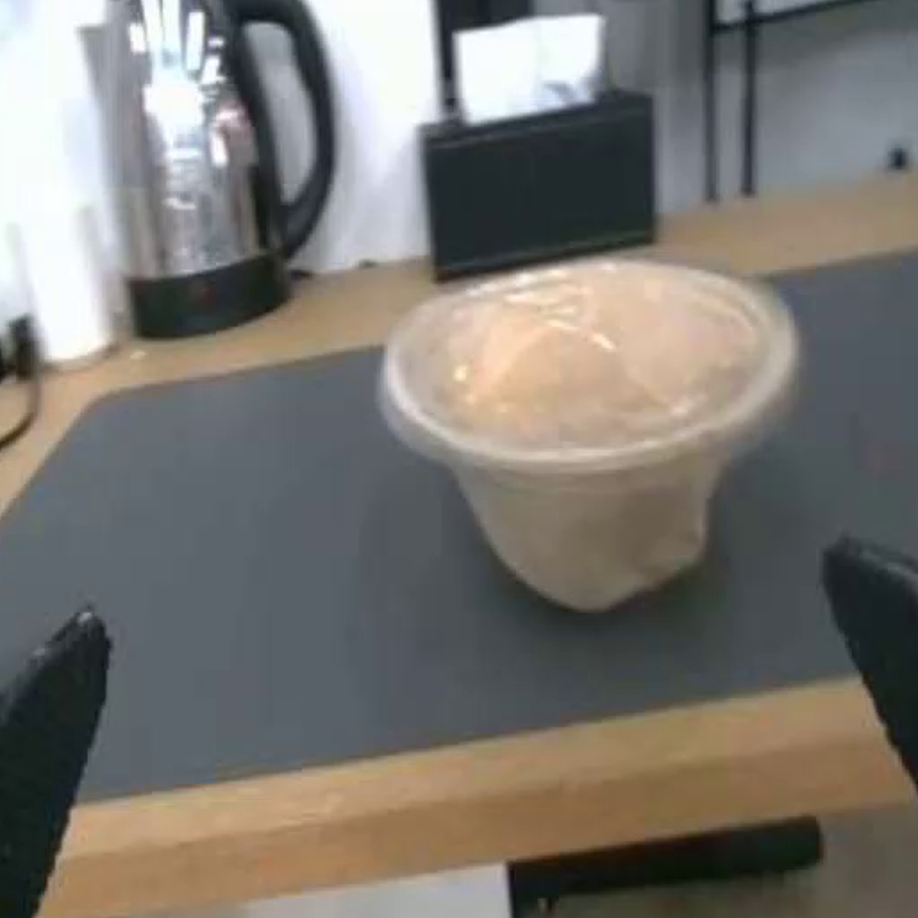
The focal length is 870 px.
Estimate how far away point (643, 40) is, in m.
2.792
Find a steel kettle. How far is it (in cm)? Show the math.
Location: (211, 229)
Edge pixels: (106, 154), (332, 117)
Size in the image = √((332 − 106)² + (154 − 117)²) = 229 px
Physical size ≈ 19.5 cm
Distance from the camera = focal length × physical size / size in the image = 870 × 19.5 / 229 = 74.1 cm
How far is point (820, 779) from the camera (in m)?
0.225
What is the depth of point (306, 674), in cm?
29.3
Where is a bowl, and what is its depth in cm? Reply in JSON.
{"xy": [586, 393], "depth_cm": 37.9}
